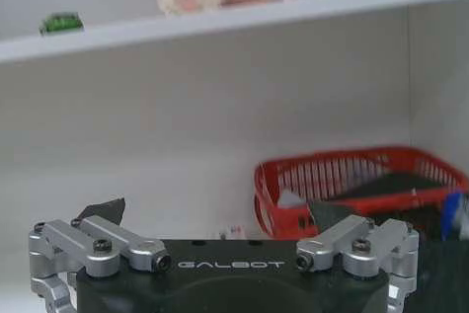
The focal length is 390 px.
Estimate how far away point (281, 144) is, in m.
0.615
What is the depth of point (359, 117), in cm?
60.0
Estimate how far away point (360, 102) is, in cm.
59.5
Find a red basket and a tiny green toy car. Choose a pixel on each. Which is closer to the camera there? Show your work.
Red basket: at (351, 180), depth ≈ 61.0 cm
Tiny green toy car: at (62, 23), depth ≈ 41.4 cm
Depths: 41.4 < 61.0
Closer: tiny green toy car
